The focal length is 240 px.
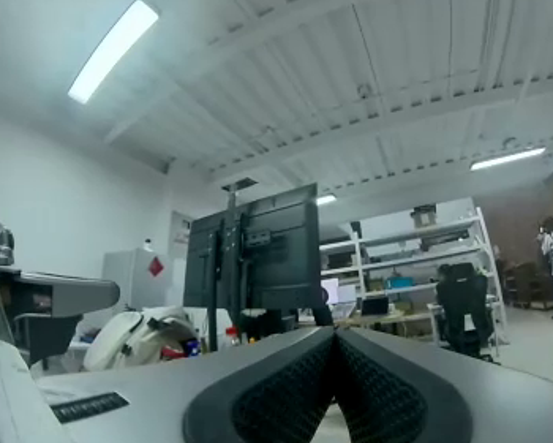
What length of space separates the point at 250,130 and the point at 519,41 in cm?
313.0

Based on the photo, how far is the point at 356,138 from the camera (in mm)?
2687

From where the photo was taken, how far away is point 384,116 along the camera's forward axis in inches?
96.71

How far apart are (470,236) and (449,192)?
90.5 cm

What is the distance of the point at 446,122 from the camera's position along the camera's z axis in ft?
8.008

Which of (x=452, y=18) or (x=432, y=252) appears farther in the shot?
(x=432, y=252)

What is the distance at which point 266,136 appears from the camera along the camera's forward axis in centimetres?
300.6

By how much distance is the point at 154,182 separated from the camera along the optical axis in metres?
3.205

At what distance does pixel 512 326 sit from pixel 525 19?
4.552 m

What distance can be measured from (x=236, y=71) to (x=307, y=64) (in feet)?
2.190

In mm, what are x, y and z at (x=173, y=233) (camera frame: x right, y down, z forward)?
(-1358, 159, 3158)

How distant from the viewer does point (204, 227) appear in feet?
6.449

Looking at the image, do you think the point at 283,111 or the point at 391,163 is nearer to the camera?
the point at 283,111

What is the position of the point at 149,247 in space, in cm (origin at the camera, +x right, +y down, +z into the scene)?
(-135.2, 27.8, 251.3)

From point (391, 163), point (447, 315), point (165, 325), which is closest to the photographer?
point (165, 325)

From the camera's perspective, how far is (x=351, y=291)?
125.15 inches

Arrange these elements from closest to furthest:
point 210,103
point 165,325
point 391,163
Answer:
point 165,325 < point 210,103 < point 391,163

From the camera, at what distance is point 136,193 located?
2966 mm

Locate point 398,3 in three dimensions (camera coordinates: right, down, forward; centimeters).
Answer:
(82.5, -167.0, 124.3)

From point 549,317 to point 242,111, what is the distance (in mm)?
5970

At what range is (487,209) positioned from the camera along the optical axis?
11.813ft

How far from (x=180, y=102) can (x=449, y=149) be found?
148.85 inches

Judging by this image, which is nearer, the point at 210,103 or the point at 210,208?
the point at 210,103
